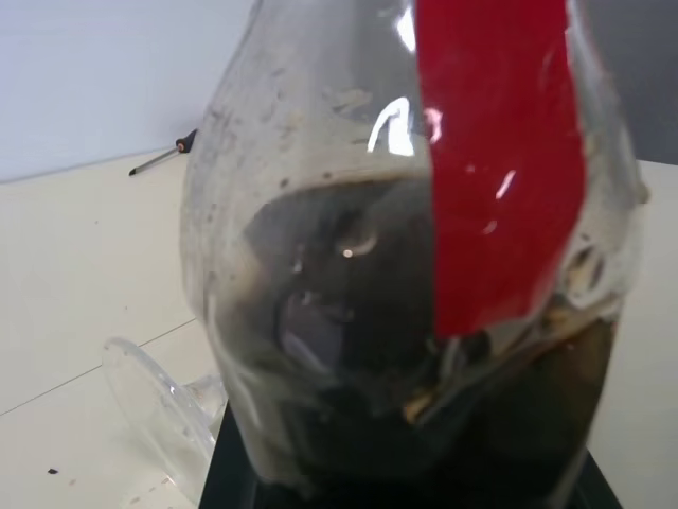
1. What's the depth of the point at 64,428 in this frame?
roughly 176mm
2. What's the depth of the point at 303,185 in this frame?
roughly 191mm
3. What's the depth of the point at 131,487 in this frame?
roughly 154mm
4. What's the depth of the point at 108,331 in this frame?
roughly 234mm
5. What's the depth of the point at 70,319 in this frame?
roughly 243mm
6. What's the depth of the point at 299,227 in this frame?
roughly 161mm
